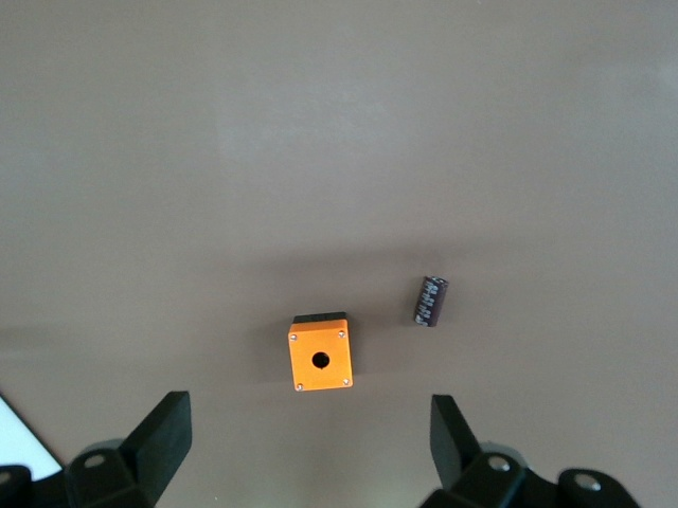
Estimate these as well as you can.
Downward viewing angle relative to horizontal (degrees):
79
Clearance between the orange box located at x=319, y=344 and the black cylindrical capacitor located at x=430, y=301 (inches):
3
